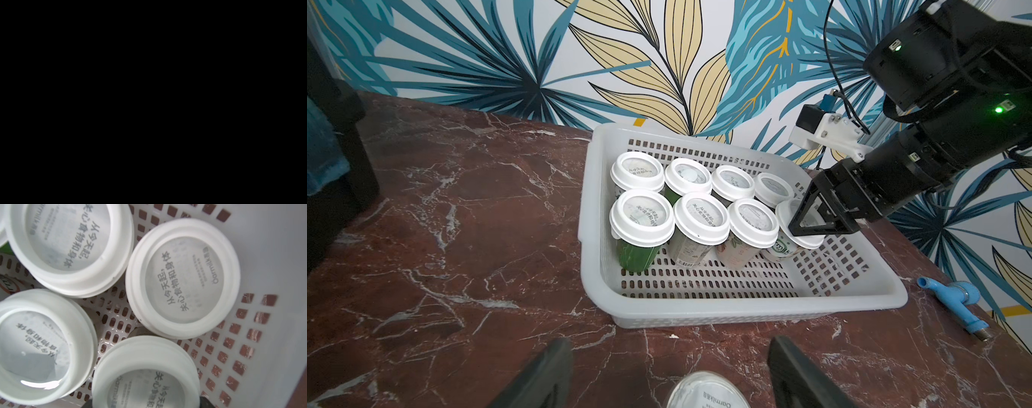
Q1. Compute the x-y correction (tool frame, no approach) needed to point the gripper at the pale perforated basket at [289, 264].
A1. Aligning the claw with the pale perforated basket at [289, 264] in the tool frame takes 76 mm right and 80 mm up.

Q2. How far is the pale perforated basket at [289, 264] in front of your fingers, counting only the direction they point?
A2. Only counting the approach direction, the pale perforated basket at [289, 264] is forward of the fingertip plane by 21 mm.

